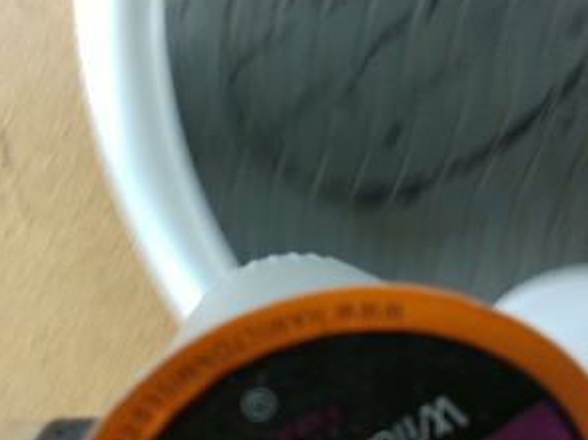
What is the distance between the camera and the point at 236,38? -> 137 mm.
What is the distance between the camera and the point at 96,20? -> 129 mm.
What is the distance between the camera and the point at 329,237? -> 155 mm.
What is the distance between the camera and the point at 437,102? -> 139 mm.
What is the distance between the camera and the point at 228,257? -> 159 mm.
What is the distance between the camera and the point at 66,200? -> 356 mm.
